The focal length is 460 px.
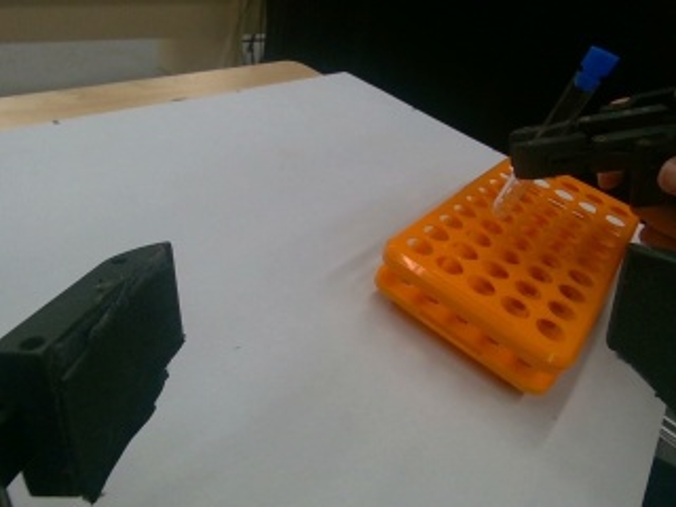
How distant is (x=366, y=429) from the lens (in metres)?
0.239

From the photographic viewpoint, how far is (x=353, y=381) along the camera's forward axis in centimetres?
26.0

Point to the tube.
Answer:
(588,70)

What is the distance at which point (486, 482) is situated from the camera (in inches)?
9.05

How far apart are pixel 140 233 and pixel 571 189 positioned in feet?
1.194

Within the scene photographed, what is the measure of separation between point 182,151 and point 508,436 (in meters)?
0.340

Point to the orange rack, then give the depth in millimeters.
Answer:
(489, 286), 276 millimeters

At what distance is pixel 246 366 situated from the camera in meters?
0.252

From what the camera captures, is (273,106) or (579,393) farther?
(273,106)

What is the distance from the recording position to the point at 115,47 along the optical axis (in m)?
2.057

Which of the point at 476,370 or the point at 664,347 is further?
the point at 476,370

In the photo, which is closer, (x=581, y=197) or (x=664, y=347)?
(x=664, y=347)

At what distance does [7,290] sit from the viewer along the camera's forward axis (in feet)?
0.843

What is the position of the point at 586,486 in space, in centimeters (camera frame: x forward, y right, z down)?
(23.9, 13.2, 12.4)

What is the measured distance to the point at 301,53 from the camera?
1.481 metres

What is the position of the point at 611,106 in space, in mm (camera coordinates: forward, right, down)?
(292, 177, -95)

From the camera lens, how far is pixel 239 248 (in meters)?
0.327

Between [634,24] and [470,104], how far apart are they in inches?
15.60

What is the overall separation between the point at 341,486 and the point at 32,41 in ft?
5.387
